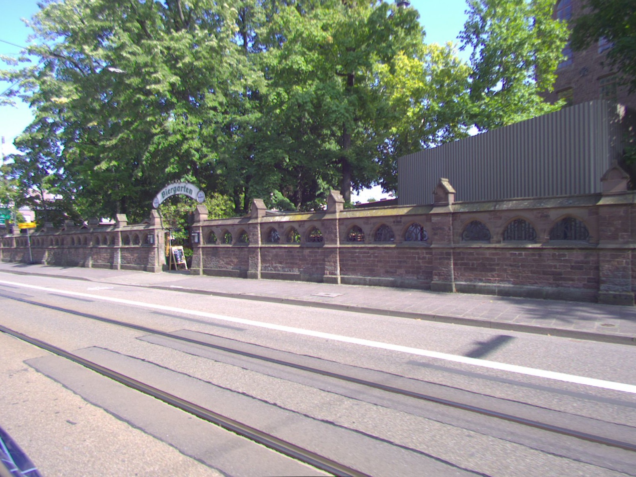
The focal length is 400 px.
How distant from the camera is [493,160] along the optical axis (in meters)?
12.0

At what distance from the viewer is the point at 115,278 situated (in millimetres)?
17284

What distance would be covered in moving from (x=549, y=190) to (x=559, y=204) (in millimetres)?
2228

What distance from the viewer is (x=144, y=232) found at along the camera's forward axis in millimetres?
19369

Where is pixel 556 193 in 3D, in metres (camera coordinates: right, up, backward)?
(5.21, 0.96, -8.74)

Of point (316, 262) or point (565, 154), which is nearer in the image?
point (565, 154)

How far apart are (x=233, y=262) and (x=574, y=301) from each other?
36.1 feet

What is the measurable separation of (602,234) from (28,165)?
129 ft

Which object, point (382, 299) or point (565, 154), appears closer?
point (382, 299)

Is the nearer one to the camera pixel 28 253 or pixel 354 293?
pixel 354 293

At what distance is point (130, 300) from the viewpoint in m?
10.2

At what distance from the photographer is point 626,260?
7871 millimetres

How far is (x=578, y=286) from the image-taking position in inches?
334

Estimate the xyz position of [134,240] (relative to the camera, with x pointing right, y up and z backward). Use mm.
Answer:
(-9422, -105, -20218)

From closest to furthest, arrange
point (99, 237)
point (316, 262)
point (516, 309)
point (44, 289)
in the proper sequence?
point (516, 309), point (316, 262), point (44, 289), point (99, 237)

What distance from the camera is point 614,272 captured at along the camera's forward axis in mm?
8004

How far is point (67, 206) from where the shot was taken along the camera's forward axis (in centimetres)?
2960

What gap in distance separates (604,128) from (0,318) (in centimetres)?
1405

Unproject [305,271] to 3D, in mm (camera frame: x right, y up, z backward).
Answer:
(-394, -1056, -12953)

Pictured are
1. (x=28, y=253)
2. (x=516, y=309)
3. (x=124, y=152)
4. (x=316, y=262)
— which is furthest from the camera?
(x=28, y=253)

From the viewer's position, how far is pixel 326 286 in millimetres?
11793

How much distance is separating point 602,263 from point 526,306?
1.81 metres

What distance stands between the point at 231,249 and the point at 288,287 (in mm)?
4293
